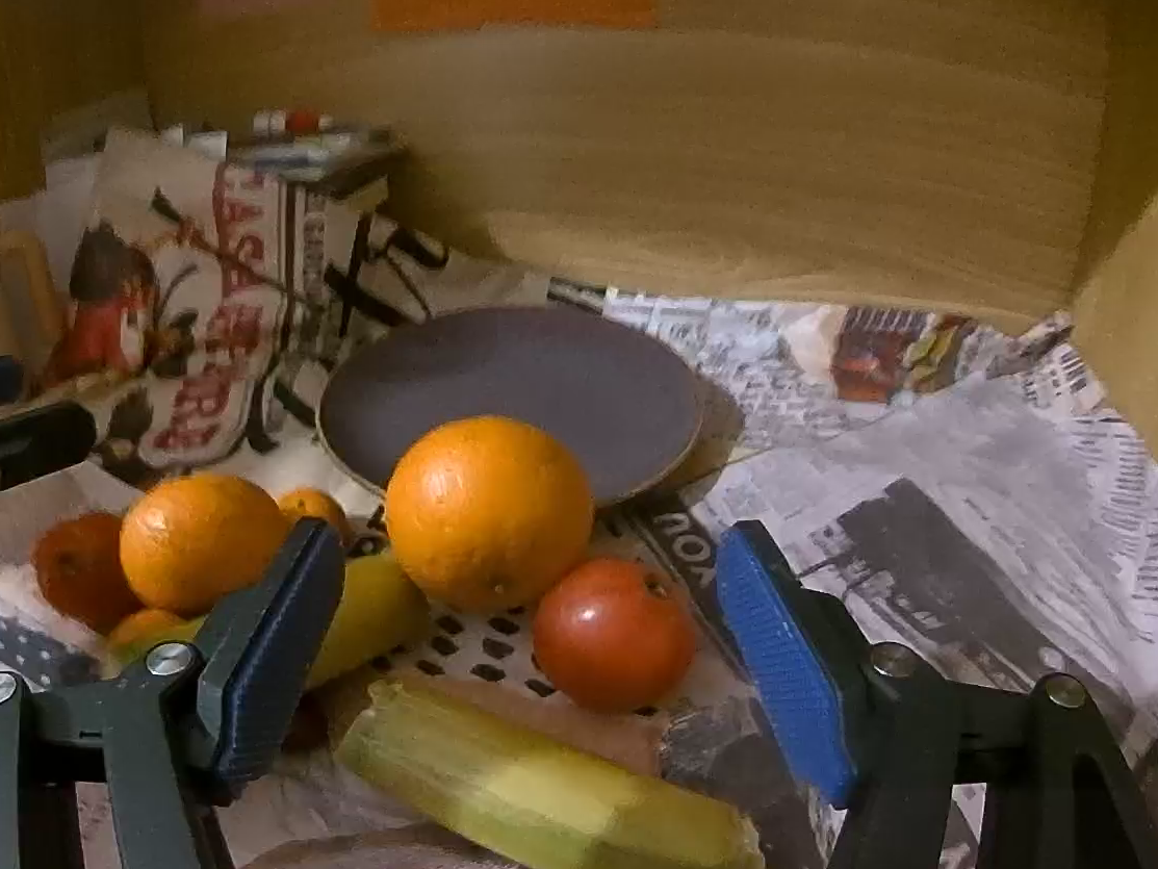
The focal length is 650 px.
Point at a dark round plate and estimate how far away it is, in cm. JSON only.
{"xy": [606, 388], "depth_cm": 35.0}
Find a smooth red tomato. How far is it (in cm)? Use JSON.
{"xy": [611, 637], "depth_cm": 17.2}
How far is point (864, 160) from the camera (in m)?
0.35
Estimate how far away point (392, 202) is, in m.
0.48
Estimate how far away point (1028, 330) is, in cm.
35.4
